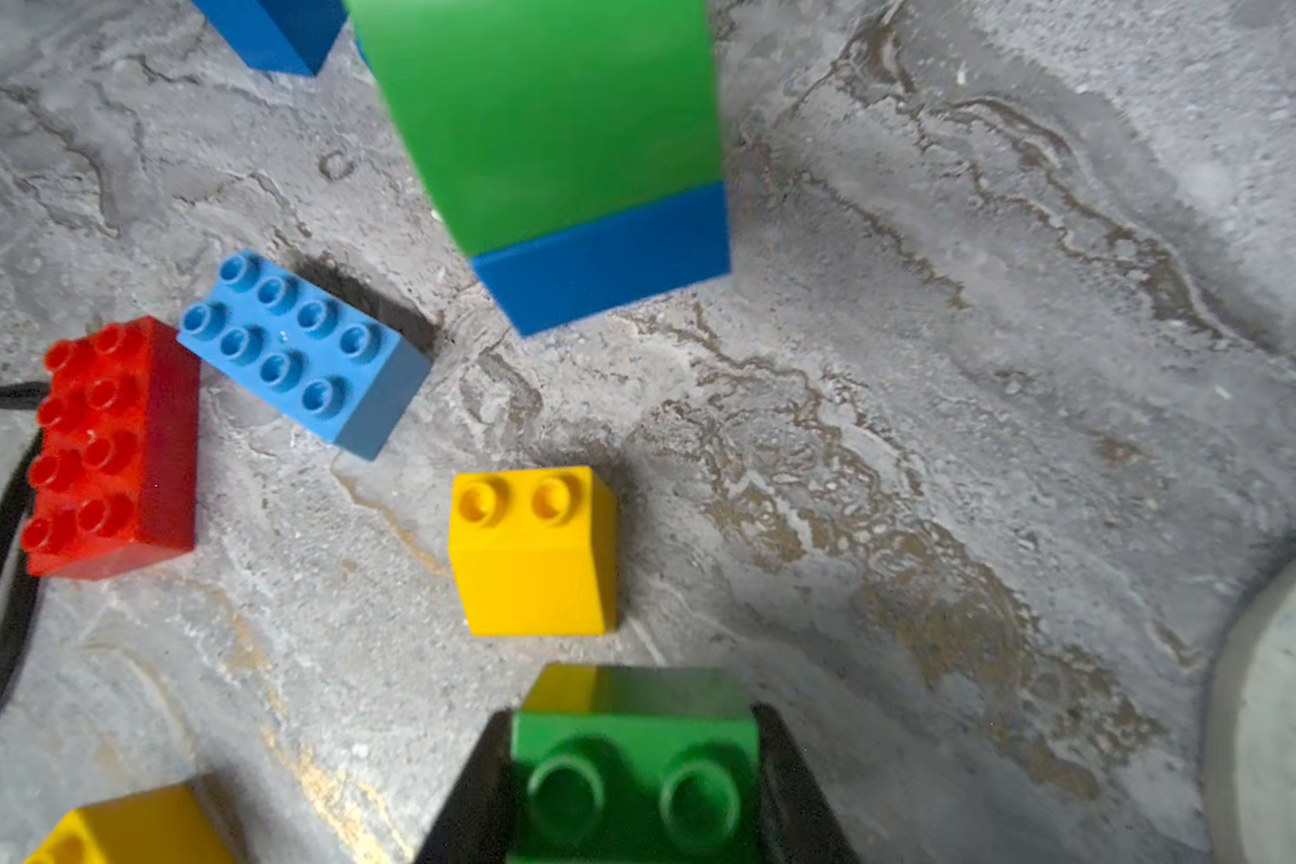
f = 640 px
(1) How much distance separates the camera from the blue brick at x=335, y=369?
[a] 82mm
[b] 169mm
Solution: [b]
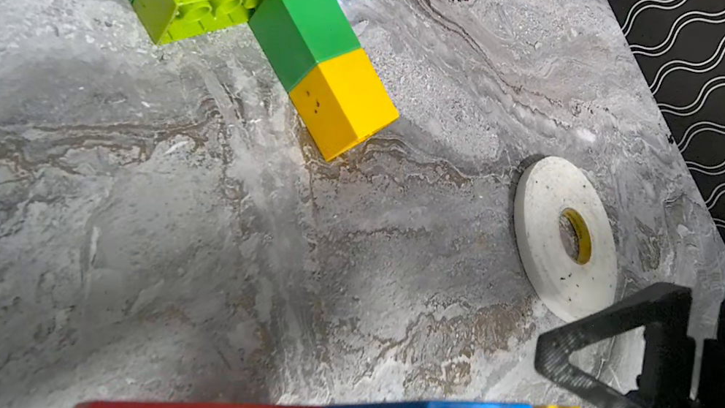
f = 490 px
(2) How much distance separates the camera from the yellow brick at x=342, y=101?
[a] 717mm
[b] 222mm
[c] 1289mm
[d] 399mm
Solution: [b]
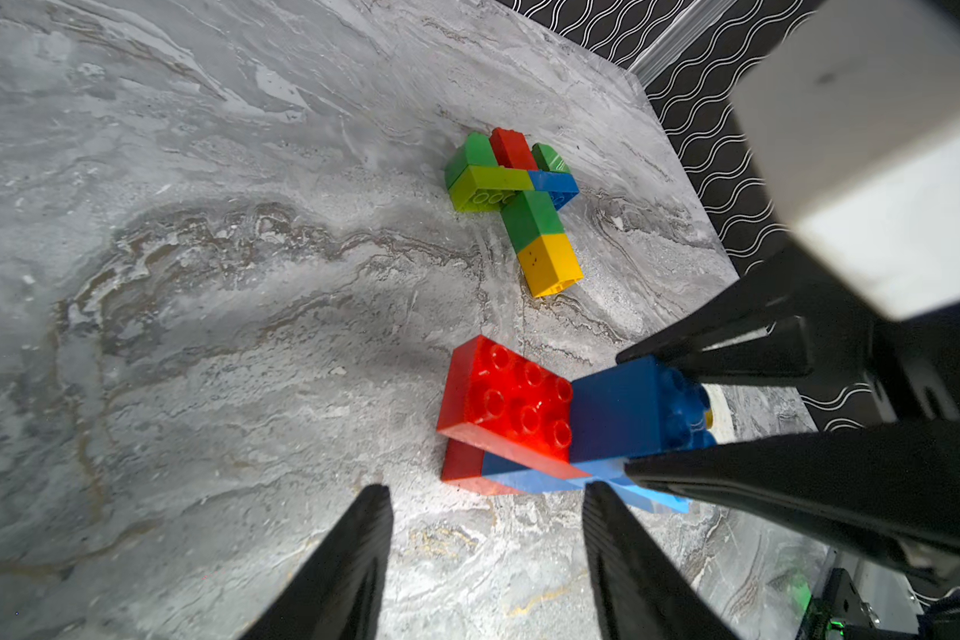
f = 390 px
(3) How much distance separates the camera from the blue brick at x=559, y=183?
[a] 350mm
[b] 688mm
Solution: [a]
